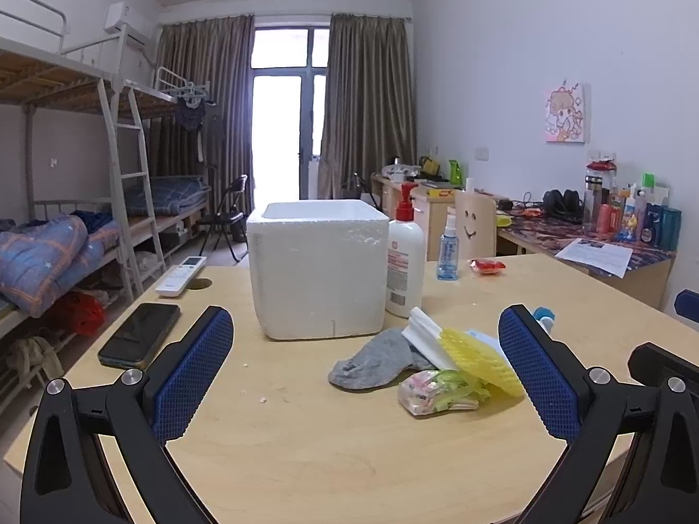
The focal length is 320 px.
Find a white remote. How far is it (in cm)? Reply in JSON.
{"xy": [173, 285], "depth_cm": 48.6}
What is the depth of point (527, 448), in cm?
20.2
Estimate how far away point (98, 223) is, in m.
1.389
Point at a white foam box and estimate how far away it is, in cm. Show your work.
Pixel: (317, 254)
Opposite edges: (250, 272), (386, 266)
Apparent span = √((386 − 250)² + (272 − 266)²) = 136 px
Physical span ≈ 16.8 cm
Distance = focal length × physical span ÷ apparent span = 320 × 16.8 ÷ 136 = 39.5 cm
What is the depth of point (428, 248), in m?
1.918
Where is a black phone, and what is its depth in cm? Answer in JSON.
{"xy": [138, 339], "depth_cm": 32.2}
